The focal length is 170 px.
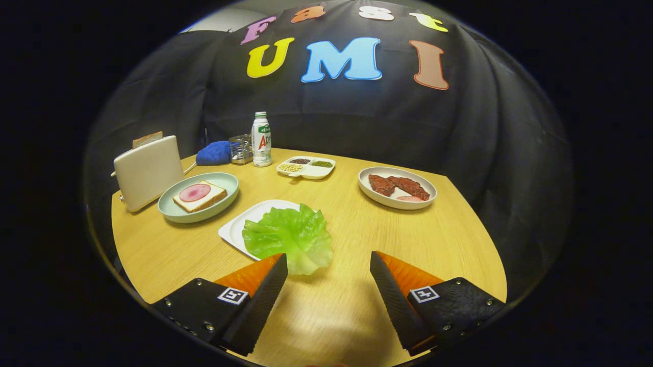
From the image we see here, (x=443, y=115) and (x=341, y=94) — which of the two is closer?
(x=443, y=115)

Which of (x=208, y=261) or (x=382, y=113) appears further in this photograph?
(x=382, y=113)

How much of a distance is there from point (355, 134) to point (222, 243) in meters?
0.635

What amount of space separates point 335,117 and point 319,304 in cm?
71.4

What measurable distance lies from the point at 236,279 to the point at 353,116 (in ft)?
2.276

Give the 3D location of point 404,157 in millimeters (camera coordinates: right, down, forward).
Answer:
(287, -148, 608)

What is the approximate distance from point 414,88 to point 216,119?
1249mm

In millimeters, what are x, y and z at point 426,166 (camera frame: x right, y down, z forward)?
(376, -106, 581)

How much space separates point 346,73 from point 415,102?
31.1 cm

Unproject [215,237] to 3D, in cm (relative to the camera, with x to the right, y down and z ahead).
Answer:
(-18.5, 8.6, 20.7)

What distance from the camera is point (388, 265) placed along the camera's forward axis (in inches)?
4.52

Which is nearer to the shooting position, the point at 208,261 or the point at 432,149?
the point at 208,261

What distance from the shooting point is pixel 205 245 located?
7.42 inches

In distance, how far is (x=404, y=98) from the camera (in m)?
0.483

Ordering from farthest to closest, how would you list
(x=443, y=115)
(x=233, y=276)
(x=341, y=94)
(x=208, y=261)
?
(x=341, y=94), (x=443, y=115), (x=208, y=261), (x=233, y=276)

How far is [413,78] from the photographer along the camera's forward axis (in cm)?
41.9

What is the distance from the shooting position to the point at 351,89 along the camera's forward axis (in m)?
0.558

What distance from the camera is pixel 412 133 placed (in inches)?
21.35

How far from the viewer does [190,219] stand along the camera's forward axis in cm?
20.2

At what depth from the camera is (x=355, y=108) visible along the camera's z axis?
599 millimetres

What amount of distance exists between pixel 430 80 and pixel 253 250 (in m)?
0.736

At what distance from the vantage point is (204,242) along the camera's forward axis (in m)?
0.195

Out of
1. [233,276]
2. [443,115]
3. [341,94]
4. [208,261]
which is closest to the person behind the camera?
[233,276]
